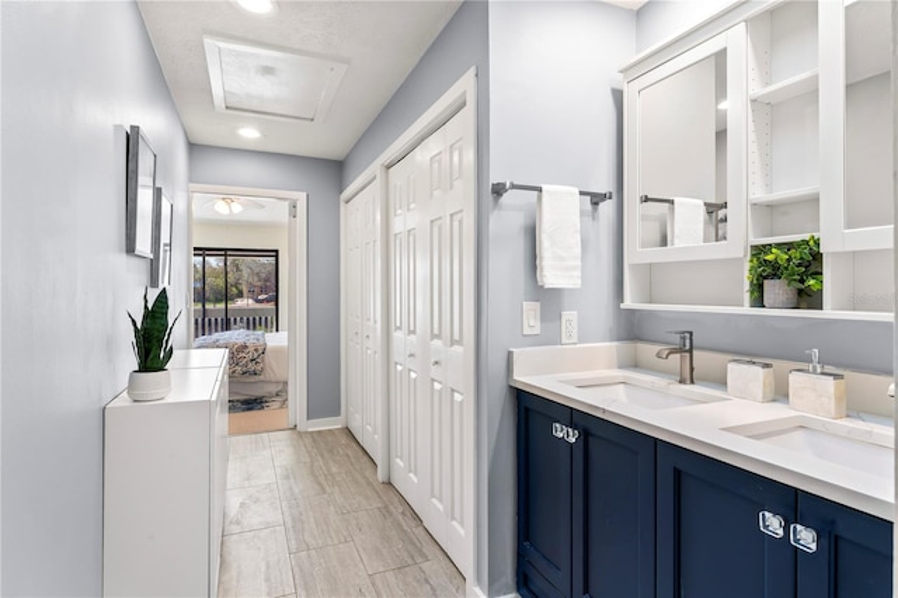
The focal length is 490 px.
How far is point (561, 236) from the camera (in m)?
1.828
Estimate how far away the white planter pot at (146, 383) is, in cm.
160.5
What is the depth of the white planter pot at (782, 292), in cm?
145.8
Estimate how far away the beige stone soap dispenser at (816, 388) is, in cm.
133.1
